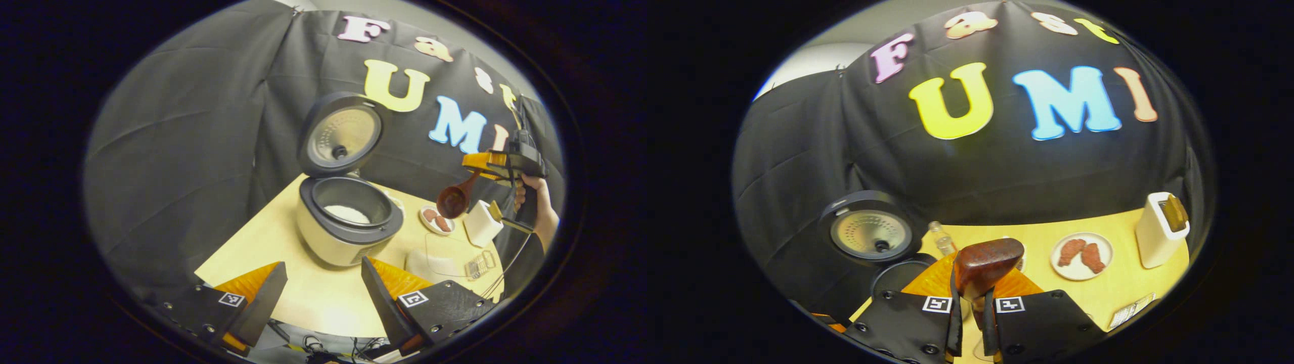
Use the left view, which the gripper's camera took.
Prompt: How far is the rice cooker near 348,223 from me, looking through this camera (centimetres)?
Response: I'd estimate 32.2 centimetres.

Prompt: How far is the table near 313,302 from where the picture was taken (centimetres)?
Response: About 28.2 centimetres from the camera.

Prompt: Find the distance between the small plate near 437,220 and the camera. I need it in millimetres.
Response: Estimated at 644 millimetres.

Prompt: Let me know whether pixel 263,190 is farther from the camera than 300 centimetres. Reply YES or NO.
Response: NO.

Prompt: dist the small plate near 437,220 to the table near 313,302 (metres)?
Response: About 0.697 metres.

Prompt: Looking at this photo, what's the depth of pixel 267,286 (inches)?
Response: I'd estimate 3.5 inches.

